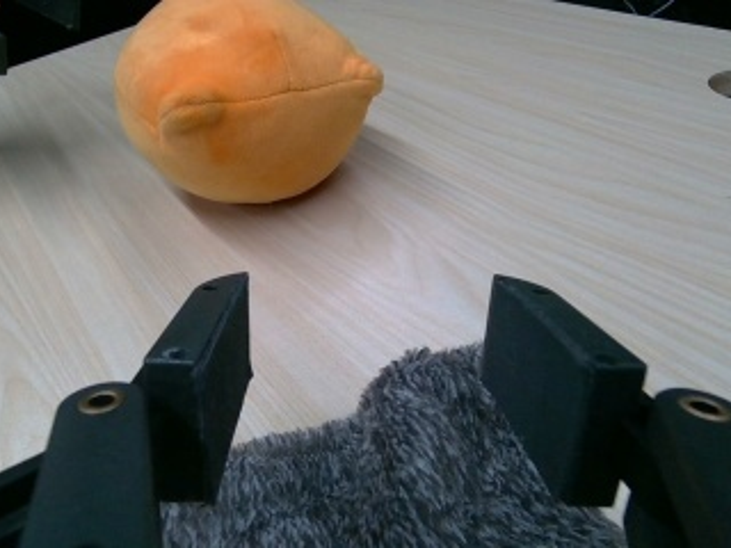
[INFO] larger camera distance pixel x=597, y=332 or pixel x=403, y=92: Pixel x=403, y=92
[INFO] depth to pixel x=579, y=199: 26.8 cm
[INFO] depth reading for pixel x=531, y=81: 37.3 cm
[INFO] pixel x=661, y=211 minus pixel x=206, y=313 depth: 17.5 cm
